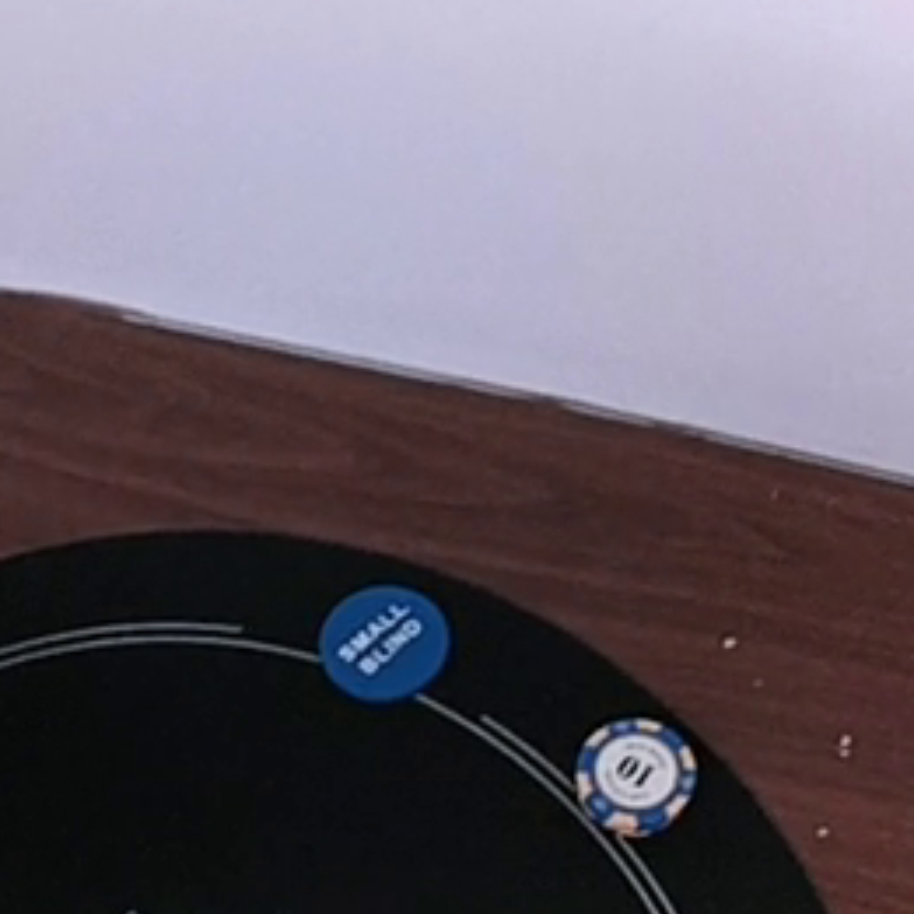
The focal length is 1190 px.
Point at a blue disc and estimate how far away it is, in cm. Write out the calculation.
Position in the image: (383, 642)
Endpoints: (341, 688), (430, 598)
Size in pixels = sqrt((430 - 341)^2 + (688 - 598)^2) = 127 px
Real size: about 4.8 cm
Distance from the camera = focal length * real size / size in pixels = 1190 * 4.8 / 127 = 45.0 cm
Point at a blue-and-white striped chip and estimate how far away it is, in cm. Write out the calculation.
Position in the image: (635, 765)
Endpoints: (576, 777), (695, 777)
Size in pixels = 695 - 576 = 119 px
Real size: about 4.0 cm
Distance from the camera = focal length * real size / size in pixels = 1190 * 4.0 / 119 = 40.0 cm
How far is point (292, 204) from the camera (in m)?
0.489
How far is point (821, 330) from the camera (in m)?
0.460
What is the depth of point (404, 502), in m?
0.482
